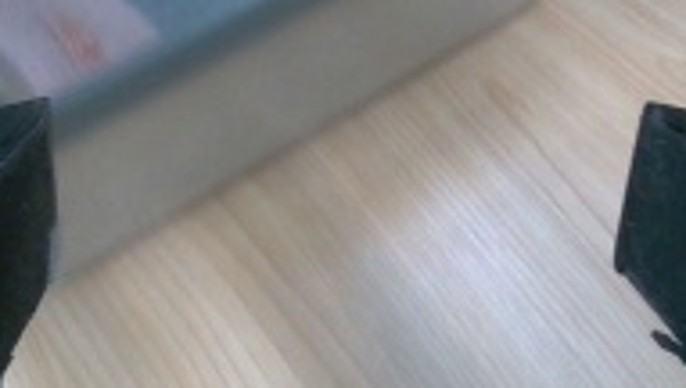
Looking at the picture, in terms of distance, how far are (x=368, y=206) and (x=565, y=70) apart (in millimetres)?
91

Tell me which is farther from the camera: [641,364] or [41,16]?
[41,16]

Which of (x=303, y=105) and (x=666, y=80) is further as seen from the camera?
(x=666, y=80)

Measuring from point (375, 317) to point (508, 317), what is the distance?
0.040m

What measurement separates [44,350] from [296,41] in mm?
126

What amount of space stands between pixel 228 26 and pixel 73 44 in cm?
9.9

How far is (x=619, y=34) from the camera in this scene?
0.979 ft

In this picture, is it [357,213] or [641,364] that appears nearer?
[641,364]

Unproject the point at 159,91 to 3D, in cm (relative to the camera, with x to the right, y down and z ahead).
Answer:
(-4.8, -2.7, 19.9)

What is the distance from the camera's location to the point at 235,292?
25.3 centimetres

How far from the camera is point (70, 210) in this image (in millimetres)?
225

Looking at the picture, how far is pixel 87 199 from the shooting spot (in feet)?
0.739

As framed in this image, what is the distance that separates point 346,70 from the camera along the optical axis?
25.7 centimetres

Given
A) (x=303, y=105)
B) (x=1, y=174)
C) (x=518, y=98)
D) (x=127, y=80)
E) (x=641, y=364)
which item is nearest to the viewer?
(x=1, y=174)

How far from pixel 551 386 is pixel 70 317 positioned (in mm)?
148

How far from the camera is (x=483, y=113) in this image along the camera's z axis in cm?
28.3

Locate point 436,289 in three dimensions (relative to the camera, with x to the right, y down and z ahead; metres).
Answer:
(0.028, 0.029, 0.251)

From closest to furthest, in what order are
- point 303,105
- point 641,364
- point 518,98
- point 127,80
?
point 127,80 → point 641,364 → point 303,105 → point 518,98

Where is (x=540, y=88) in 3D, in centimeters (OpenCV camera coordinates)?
(7.0, -3.9, 28.8)

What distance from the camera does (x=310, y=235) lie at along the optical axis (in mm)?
262

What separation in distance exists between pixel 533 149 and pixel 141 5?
15.7cm

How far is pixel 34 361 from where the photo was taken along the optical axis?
244 mm

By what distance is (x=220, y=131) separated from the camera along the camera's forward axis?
9.47 inches
